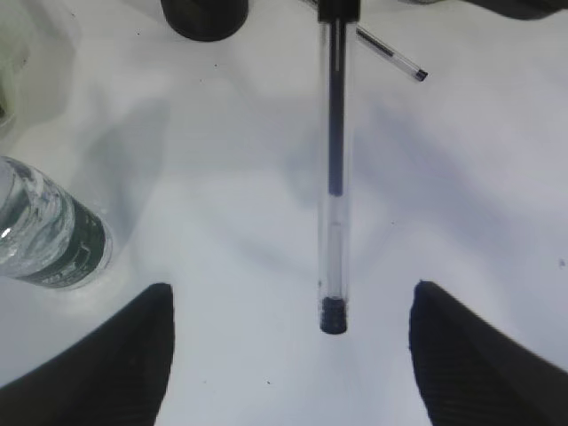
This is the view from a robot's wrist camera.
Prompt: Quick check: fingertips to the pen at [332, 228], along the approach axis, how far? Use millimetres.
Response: 223mm

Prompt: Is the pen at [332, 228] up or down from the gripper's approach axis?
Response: down

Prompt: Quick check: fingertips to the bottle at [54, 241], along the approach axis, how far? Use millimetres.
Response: 116mm

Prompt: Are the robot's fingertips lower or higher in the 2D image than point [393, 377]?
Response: higher

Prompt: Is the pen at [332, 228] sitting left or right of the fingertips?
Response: right

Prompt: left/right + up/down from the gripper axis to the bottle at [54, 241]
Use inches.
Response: left by 5.1in, then down by 1.4in

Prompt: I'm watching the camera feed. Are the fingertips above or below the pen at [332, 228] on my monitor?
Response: below

